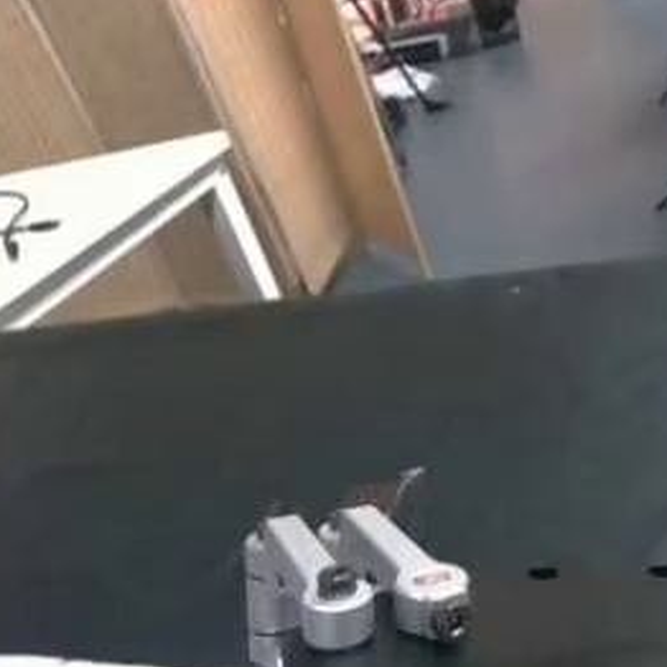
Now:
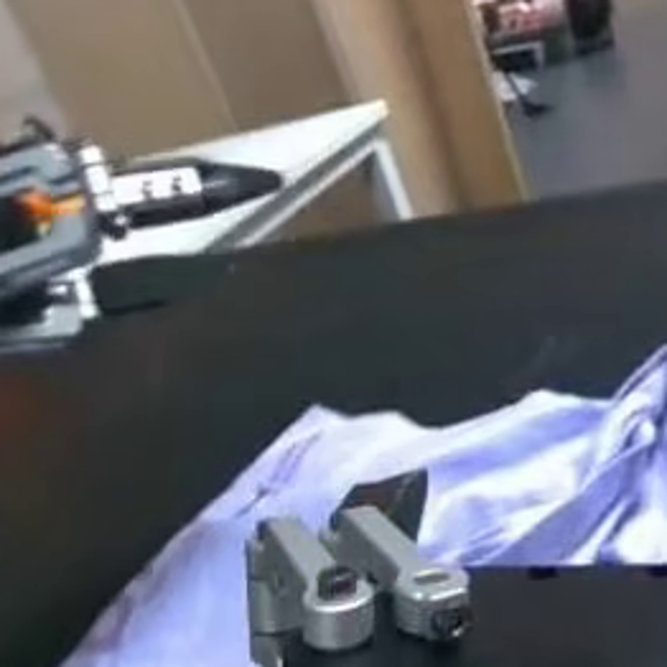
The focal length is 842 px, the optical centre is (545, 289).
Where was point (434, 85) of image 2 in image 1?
[311, 91]
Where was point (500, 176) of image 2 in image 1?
[381, 186]
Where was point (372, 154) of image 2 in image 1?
[212, 189]
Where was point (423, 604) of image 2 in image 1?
moved
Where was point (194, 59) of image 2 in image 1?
[45, 62]
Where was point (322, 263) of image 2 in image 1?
[77, 365]
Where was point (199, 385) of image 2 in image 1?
out of view
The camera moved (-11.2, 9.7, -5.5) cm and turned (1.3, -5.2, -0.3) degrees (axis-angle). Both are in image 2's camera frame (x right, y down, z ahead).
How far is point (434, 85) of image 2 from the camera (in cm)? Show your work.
Match in image 1: (311, 91)
Lens distortion: small
With the camera's turn undone = (311, 91) rotated by (-1.3, 5.2, 0.3) degrees = (393, 114)
Disparity in x = 393 - 434 = -41 px
Pixels from centre = 393 - 545 = -152 px
Depth = (focal length · move right - pixels from centre · move ahead) / disparity = (842 · (-11.2) - (-152) · (-5.5)) / (-41) = (-9430.4 - 836) / (-41) = -10266.4 / (-41) = 250.4 cm
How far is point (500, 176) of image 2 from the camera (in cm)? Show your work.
Match in image 1: (381, 186)
Lens distortion: small
With the camera's turn undone = (381, 186) rotated by (-1.3, 5.2, 0.3) degrees = (460, 206)
Disparity in x = 460 - 500 = -40 px
Pixels from centre = 460 - 545 = -85 px
Depth = (focal length · move right - pixels from centre · move ahead) / disparity = (842 · (-11.2) - (-85) · (-5.5)) / (-40) = (-9430.4 - 467.5) / (-40) = -9897.9 / (-40) = 247.4 cm
